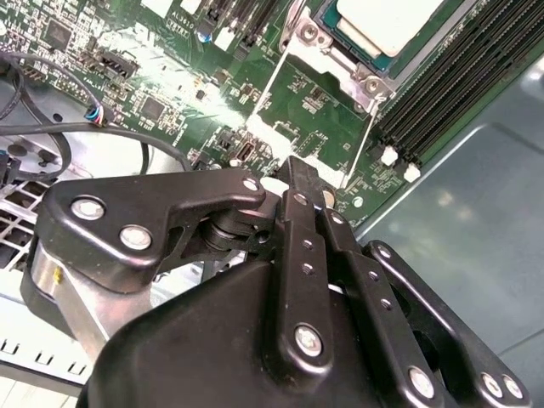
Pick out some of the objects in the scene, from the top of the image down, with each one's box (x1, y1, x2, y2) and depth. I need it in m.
green motherboard: [0, 0, 541, 226]; 0.186 m
black cable: [0, 60, 25, 120]; 0.179 m
black cable: [17, 88, 72, 182]; 0.195 m
black cable: [139, 143, 150, 175]; 0.218 m

